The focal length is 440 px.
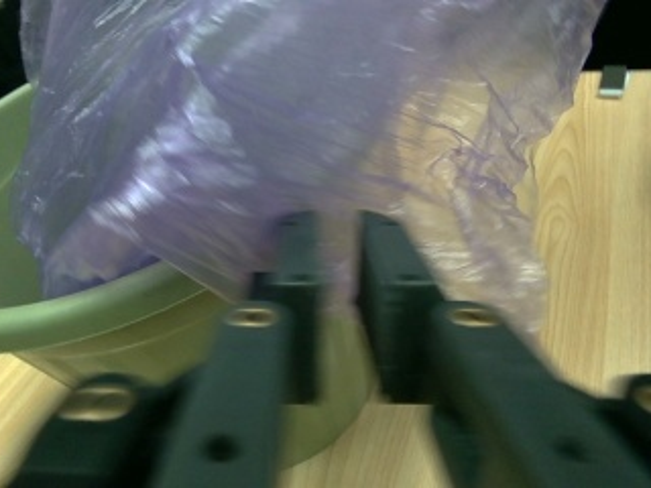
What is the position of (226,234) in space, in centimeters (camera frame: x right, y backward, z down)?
(-2.4, -10.7, -0.2)

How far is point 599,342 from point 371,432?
0.494 ft

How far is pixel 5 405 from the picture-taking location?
0.331m

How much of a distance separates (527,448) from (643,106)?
1.609 feet

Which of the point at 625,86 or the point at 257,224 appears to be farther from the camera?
the point at 625,86

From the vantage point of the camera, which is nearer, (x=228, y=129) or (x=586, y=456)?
(x=586, y=456)

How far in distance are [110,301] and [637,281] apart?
1.069 feet

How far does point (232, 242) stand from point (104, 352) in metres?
0.060

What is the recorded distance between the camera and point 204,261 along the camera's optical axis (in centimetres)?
10.7

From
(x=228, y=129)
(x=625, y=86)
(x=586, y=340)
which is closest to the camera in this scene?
(x=228, y=129)

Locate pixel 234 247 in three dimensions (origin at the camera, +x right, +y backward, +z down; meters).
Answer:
(-0.023, -0.108, 0.001)

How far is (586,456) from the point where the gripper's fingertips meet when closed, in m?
0.073

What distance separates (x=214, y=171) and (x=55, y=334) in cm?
5.5

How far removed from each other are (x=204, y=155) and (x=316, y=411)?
0.593ft

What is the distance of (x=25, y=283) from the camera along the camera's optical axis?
21.7 centimetres

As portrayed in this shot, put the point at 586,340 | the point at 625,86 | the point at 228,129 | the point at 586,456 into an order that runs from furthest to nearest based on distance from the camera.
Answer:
the point at 625,86 > the point at 586,340 > the point at 228,129 > the point at 586,456

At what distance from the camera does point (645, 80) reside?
1.490ft

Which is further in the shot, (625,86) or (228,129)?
(625,86)

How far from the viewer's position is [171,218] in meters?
0.102

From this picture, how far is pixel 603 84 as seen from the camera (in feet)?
1.500

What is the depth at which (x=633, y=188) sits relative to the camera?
35.9 cm

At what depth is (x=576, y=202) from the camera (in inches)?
14.18

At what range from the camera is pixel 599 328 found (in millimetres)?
286

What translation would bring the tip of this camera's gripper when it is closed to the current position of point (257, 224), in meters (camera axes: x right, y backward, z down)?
(-0.020, 0.005, -0.012)

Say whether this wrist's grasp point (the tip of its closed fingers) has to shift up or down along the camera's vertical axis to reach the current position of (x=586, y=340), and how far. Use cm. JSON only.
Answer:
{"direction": "down", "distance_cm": 5.3}

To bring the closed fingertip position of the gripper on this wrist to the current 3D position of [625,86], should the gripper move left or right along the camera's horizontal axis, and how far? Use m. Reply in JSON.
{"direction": "right", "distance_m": 0.294}

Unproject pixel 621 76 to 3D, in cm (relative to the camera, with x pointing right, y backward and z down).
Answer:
(29.8, -45.9, -16.9)
